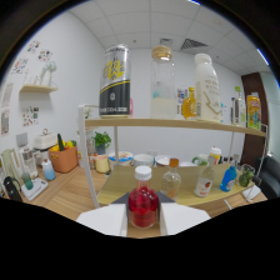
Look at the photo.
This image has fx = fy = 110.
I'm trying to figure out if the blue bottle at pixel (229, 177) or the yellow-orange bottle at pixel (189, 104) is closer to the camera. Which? The blue bottle.
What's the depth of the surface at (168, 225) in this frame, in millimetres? ~55 millimeters.
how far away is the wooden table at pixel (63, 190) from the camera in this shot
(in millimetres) ~394 millimeters.
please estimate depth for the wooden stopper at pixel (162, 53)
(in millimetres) ~145 millimeters.
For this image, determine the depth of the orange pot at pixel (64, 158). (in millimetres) ~528 millimeters.
